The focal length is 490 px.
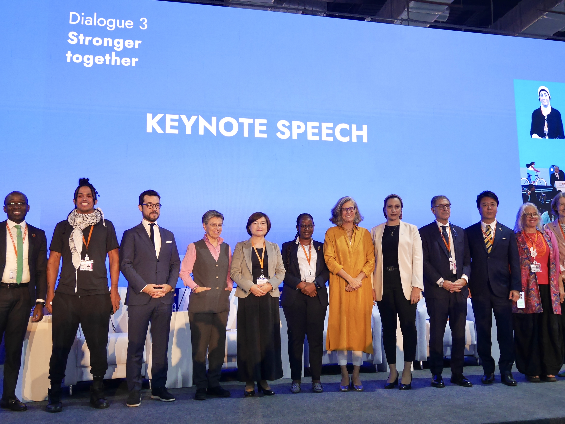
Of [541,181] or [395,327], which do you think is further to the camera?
[541,181]

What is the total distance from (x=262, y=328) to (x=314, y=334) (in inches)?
14.5

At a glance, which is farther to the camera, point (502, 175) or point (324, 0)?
point (324, 0)

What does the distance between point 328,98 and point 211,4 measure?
2153mm

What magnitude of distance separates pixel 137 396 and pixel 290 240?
170 centimetres

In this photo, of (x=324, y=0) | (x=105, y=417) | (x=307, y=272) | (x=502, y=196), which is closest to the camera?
(x=105, y=417)

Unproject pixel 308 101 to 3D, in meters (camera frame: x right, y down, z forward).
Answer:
(0.27, -1.14, 5.03)

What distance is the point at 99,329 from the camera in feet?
9.85

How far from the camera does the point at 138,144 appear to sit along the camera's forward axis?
4.57 m

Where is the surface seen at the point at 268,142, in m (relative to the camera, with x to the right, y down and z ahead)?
(-0.14, -0.70, 4.88)

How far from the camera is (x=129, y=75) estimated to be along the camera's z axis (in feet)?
15.3

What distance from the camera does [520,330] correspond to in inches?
143

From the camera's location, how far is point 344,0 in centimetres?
706

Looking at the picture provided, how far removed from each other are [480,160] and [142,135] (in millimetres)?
3572

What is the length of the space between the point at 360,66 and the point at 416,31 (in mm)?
826

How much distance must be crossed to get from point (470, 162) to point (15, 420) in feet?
15.4

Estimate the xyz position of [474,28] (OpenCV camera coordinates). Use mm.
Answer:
(2547, -2427, 6469)

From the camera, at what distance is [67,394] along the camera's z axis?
3.49 metres

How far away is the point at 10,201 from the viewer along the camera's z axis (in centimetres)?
302

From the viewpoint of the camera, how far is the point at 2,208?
432cm

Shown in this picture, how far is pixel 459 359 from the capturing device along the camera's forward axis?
11.4 ft

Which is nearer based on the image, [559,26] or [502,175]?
[502,175]

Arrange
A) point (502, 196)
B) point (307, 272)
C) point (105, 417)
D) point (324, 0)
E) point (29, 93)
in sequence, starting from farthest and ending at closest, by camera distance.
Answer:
point (324, 0) > point (502, 196) > point (29, 93) > point (307, 272) > point (105, 417)
